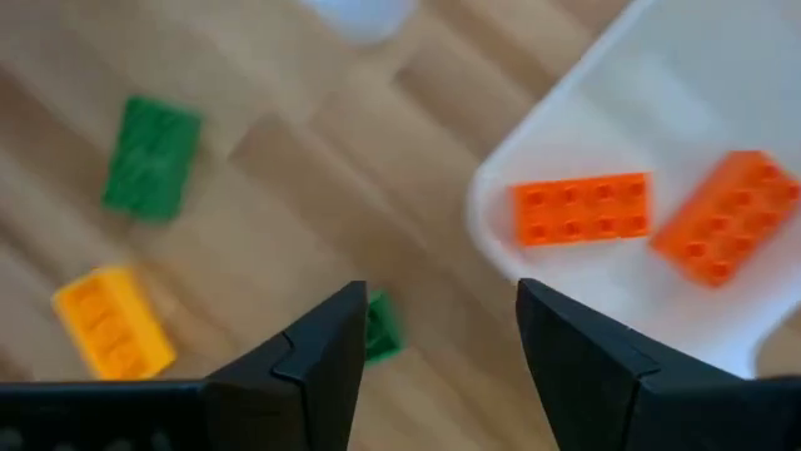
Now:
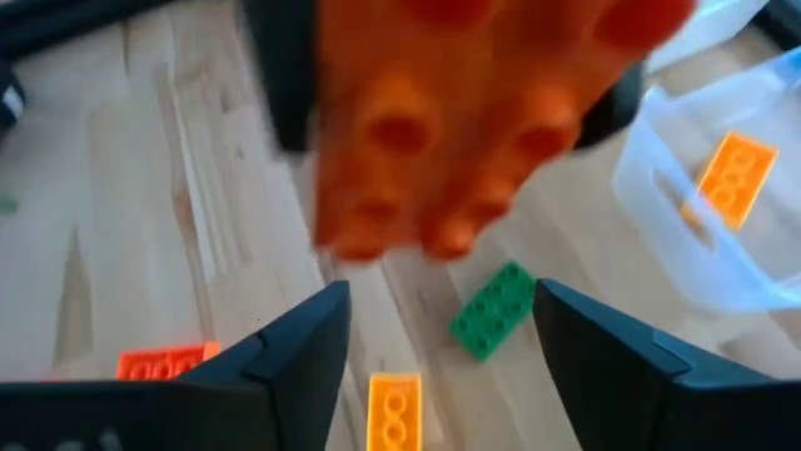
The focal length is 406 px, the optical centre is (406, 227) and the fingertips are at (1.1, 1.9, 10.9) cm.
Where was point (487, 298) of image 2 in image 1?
[124, 149]
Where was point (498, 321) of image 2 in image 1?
[142, 170]
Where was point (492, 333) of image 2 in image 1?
[143, 186]
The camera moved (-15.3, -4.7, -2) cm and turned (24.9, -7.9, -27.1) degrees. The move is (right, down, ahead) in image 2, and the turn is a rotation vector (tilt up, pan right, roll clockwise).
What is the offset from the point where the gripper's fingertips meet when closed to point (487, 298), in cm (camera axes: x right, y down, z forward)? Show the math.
Same point in image 1: (124, 149)
Lens distortion: small
Corrected for the turn = (124, 149) rotated by (-24.9, 7.9, 27.1) degrees = (228, 226)
Shift in x = 228 - 487 = -259 px
Pixels from centre = 228 - 406 = -178 px
Depth = (focal length · move right - pixels from centre · move ahead) / shift = (406 · (-15.3) - (-178) · (-2)) / (-259) = (-6211.8 - 356) / (-259) = -6567.8 / (-259) = 25.4 cm
Right of the camera = (x - centre x) · depth / focal length = (487 - 406) · 25.4 / 406 = 5.1 cm
Down from the camera = (y - centre y) · depth / focal length = (298 - 227) · 25.4 / 406 = 4.4 cm
From the fingertips = (right, down, depth) - fingertips = (5.1, 4.4, 25.4) - (1.1, 1.9, 10.9) = (4.0, 2.5, 14.5) cm
Is that point where the fingertips would close? no
